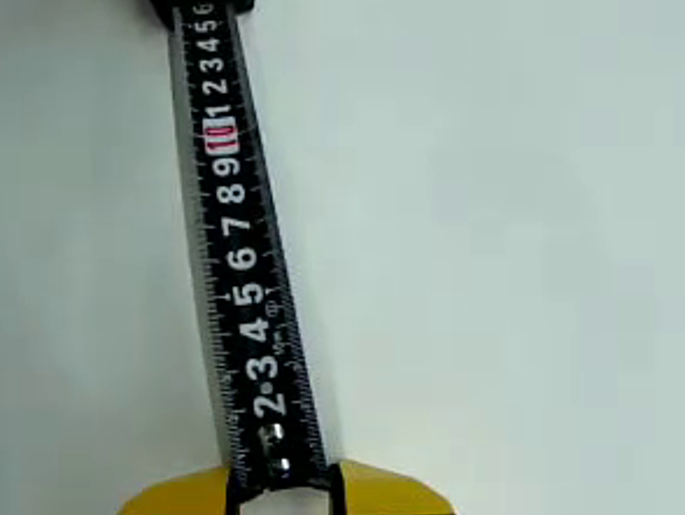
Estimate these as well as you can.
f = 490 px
Q1. Tell me how wide the tape measure is.
A) 9.8 centimeters B) 2.3 centimeters C) 4.7 centimeters
A1. B

